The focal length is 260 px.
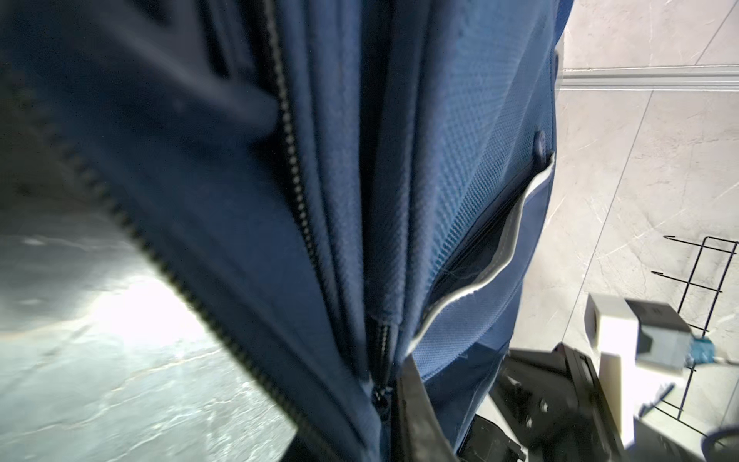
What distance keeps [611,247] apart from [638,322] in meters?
0.621

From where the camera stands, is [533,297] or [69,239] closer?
[69,239]

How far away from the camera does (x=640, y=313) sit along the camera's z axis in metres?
0.169

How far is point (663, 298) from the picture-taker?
22.24 inches

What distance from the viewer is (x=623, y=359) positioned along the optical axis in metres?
0.174

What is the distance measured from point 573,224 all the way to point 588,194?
3.16 inches

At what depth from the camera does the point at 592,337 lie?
19.1 cm

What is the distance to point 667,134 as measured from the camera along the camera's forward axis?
0.599 metres

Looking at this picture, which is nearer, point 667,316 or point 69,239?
point 69,239

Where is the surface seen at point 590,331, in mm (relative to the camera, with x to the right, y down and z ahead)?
(167, 76, 194)

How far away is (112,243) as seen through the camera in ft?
0.298

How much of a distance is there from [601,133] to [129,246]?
3.052ft

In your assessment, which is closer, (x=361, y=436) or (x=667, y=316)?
(x=361, y=436)

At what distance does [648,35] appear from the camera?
1.755 feet

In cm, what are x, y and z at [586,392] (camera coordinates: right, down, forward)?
(16.2, 11.8, 19.2)

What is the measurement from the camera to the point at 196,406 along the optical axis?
131 millimetres

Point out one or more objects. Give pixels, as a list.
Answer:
- zipper (296,191)

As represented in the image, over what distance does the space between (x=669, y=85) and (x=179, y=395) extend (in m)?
1.002
